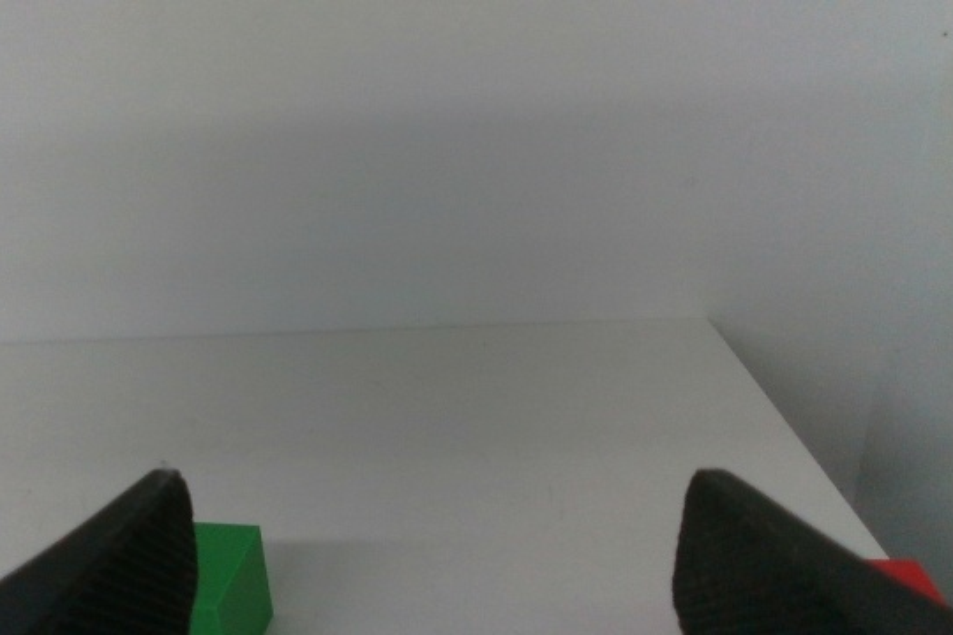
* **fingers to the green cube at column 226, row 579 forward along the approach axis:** 6.6 inches
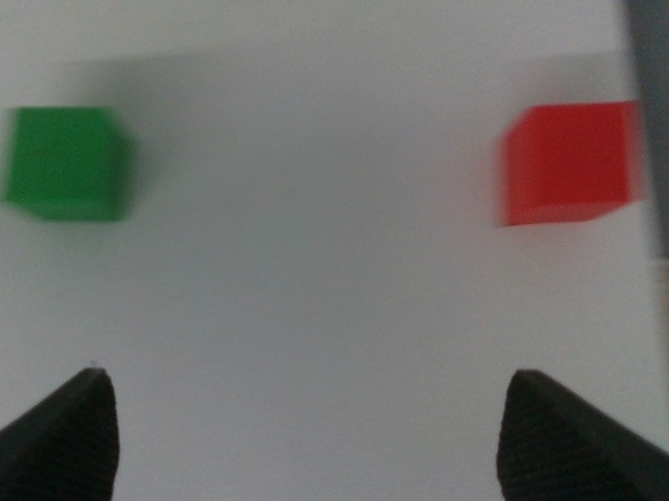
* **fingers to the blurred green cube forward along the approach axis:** 8.4 inches
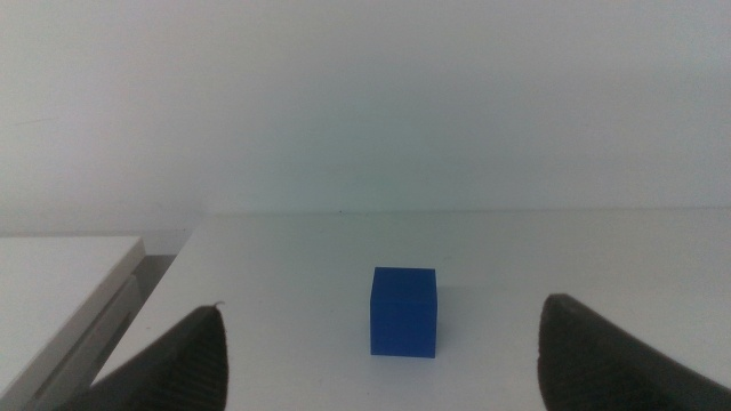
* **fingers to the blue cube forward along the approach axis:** 9.1 inches
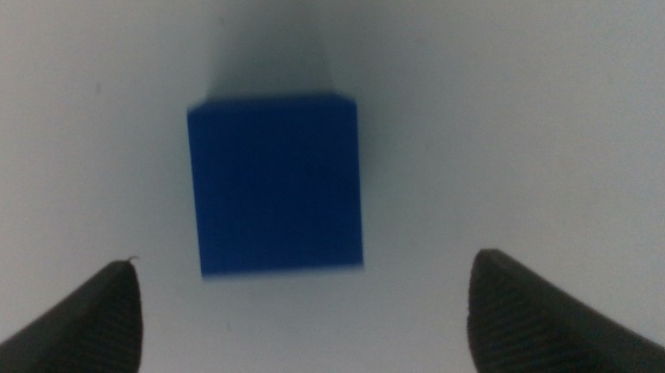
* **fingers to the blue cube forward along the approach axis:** 1.9 inches
